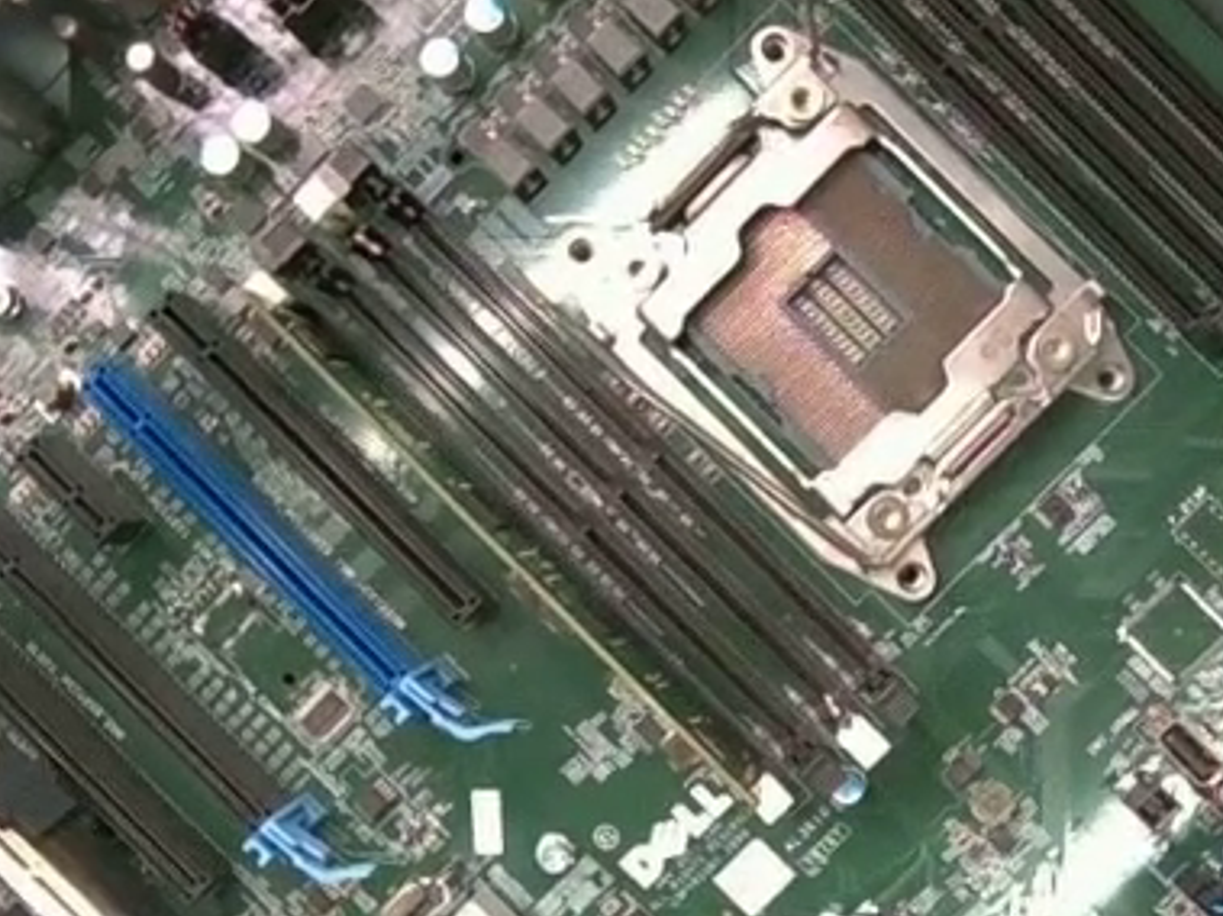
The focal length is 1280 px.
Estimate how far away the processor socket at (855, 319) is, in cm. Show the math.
True size ≈ 8.3 cm
Edge pixels: (694, 168), (997, 453)
Size in pixels = sqrt((997 - 694)^2 + (453 - 168)^2) = 416 px
Distance = focal length * true size / size in pixels = 1280 * 8.3 / 416 = 25.5 cm
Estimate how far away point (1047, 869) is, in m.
0.262
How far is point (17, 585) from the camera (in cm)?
26.2
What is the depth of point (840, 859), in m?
0.264
